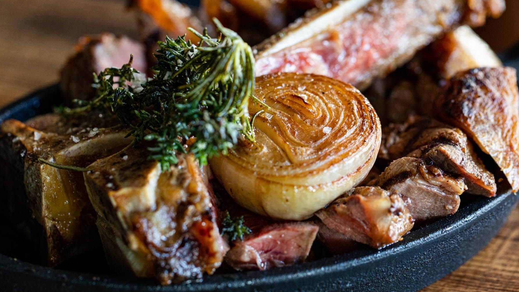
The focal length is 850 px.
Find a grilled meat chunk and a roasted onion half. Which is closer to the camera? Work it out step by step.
Grilled meat chunk: at (394, 12), depth: about 44.0 cm
Roasted onion half: at (301, 146), depth: about 31.7 cm
Comparison: 31.7 < 44.0
Answer: roasted onion half
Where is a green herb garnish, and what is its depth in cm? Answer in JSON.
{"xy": [183, 97], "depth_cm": 29.9}
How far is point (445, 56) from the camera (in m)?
0.458
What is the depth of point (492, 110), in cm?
37.0
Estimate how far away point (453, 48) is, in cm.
46.1
